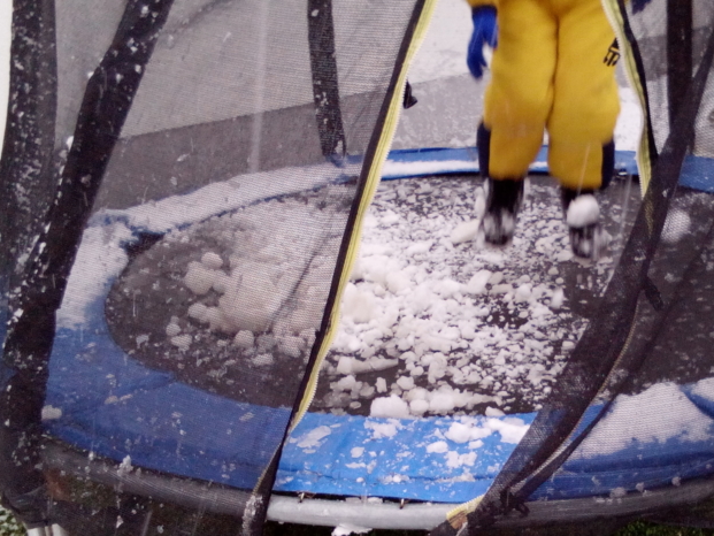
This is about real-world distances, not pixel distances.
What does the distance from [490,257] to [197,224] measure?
112cm

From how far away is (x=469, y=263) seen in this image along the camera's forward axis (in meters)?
2.05

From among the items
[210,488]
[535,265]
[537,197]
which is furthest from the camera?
[537,197]

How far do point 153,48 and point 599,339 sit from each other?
26.1 inches

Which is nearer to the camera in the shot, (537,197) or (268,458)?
(268,458)

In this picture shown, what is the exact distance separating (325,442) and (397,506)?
17 cm

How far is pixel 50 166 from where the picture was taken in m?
1.23

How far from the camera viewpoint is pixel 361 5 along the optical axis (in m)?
0.97

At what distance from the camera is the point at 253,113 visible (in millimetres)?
1022

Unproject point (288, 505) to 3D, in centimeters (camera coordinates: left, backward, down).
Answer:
(9, -110, 32)

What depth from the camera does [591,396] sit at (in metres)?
0.95

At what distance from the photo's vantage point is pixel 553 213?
2427 mm

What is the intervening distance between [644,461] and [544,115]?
756 mm

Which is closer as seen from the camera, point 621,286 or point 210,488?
point 621,286

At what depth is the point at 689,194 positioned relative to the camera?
0.89 metres

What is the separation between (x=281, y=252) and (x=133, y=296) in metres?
0.27

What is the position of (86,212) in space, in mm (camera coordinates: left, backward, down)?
(363, -1124, -75)

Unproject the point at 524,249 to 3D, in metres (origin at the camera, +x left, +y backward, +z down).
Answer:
(-0.45, -2.13, -0.05)

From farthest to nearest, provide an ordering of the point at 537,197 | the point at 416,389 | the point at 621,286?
1. the point at 537,197
2. the point at 416,389
3. the point at 621,286

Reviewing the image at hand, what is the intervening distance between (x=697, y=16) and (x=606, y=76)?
544 millimetres

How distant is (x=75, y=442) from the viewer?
116 centimetres

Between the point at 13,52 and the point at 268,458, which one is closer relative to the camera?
the point at 268,458

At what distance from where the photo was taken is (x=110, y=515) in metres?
1.15
